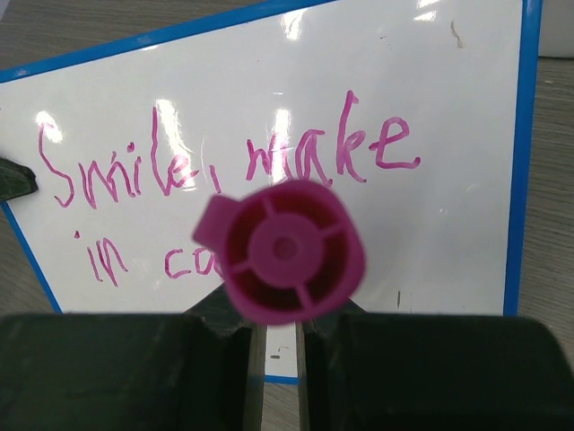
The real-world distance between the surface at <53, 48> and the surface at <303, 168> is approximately 0.45 m.
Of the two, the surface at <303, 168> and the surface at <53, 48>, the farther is the surface at <53, 48>.
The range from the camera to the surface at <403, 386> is 0.03 m.
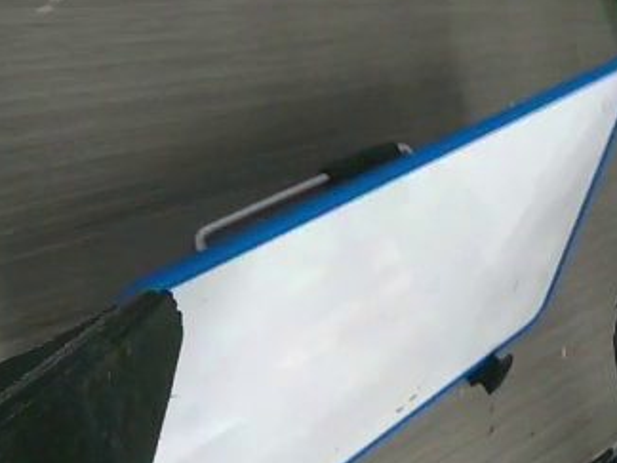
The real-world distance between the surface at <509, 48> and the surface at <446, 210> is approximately 0.25 m.
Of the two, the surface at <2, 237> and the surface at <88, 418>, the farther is the surface at <2, 237>.
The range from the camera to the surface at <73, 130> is 0.36 m.
